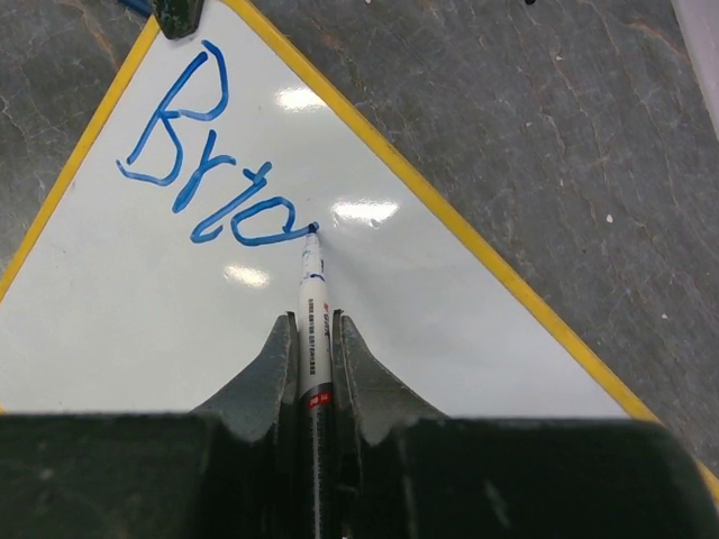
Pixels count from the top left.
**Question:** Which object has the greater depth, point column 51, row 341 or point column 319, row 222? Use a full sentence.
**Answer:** In this photo, of point column 51, row 341 and point column 319, row 222, the more distant one is point column 51, row 341.

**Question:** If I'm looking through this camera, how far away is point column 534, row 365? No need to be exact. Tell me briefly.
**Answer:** Point column 534, row 365 sits 19 cm from the camera.

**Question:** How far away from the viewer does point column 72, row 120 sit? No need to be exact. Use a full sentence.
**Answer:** The z-distance from the camera to point column 72, row 120 is 34 cm.

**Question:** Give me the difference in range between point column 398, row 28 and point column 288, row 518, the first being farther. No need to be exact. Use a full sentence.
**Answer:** How much farther point column 398, row 28 is than point column 288, row 518 from the camera: 36 cm.

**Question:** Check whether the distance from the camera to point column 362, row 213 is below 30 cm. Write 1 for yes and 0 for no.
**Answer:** 1

